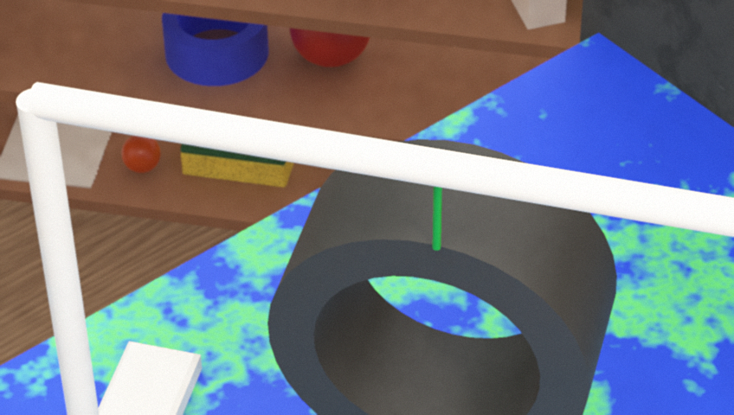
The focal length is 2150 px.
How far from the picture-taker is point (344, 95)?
7.054ft

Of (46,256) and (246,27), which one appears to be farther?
(246,27)

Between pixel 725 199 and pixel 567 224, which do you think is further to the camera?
pixel 567 224

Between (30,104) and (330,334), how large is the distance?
13.4 centimetres

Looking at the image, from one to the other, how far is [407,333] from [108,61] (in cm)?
147.8

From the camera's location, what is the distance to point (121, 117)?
650 millimetres

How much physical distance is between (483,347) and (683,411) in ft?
0.415

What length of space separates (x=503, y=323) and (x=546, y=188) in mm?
255

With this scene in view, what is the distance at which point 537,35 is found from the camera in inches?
78.51

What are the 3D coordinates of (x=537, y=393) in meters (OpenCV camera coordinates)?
(0.055, 0.061, 0.700)

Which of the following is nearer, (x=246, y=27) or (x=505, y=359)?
(x=505, y=359)

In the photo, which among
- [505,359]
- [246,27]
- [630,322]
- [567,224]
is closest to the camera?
[567,224]

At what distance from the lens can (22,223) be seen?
7.365ft

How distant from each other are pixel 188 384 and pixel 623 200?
0.891 feet

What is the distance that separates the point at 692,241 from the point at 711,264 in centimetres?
1.5

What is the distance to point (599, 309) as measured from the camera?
0.694 m

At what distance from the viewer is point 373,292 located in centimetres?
75.2

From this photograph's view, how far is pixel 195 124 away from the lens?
0.646 metres

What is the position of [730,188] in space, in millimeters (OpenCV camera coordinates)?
(158, -8, 933)

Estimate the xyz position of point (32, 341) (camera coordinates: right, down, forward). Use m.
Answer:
(-0.331, 0.132, 2.124)

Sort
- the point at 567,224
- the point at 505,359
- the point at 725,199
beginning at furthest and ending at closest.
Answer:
the point at 505,359
the point at 567,224
the point at 725,199

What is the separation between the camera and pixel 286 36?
2218 millimetres

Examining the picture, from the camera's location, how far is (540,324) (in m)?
0.671
